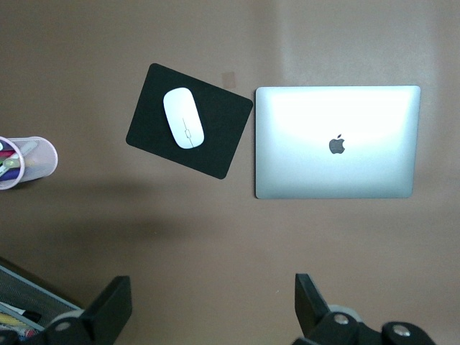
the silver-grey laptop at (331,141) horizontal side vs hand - Right
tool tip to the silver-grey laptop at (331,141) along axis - 37 cm
